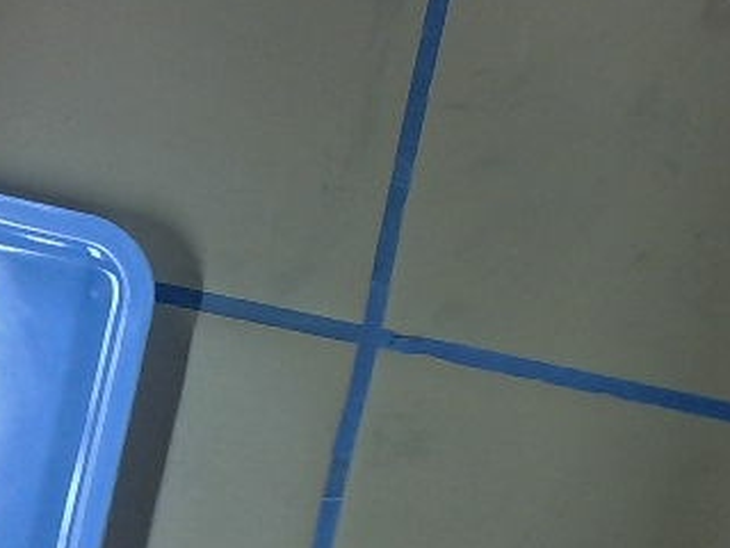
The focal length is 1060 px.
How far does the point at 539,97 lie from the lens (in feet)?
1.717

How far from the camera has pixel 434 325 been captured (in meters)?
0.529

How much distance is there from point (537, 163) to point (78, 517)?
0.911 feet

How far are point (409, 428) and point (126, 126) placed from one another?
0.203 m

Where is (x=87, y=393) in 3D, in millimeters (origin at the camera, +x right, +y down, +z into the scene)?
(-136, 60, 543)

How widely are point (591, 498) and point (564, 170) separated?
166 mm

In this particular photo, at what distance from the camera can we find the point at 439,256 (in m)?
0.529

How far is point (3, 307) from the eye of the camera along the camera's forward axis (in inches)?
21.46

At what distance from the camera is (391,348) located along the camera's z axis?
0.531 m

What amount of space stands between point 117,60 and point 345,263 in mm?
148

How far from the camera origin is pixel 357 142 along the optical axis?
0.531 meters

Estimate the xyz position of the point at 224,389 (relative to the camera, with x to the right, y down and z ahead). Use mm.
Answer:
(-69, 58, 538)

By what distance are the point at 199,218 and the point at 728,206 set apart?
263 millimetres

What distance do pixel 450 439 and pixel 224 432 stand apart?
0.113 meters

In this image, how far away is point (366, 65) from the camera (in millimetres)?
530

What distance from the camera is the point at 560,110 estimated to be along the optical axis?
20.58 inches

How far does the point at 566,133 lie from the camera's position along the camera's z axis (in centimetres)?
52.3

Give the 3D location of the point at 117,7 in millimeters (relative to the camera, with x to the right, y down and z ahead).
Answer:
(-119, -129, 540)
